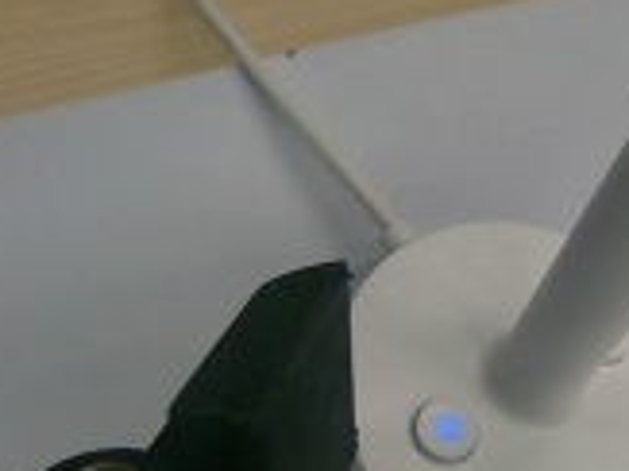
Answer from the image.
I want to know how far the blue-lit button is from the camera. Roughly 19.5 cm from the viewpoint.
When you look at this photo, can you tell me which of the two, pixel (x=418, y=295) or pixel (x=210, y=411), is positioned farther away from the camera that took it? Pixel (x=418, y=295) lies farther out.
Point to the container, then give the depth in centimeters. I'd need a view that shows the container, and this one doesn't.
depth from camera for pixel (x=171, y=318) Its depth is about 24.4 cm.
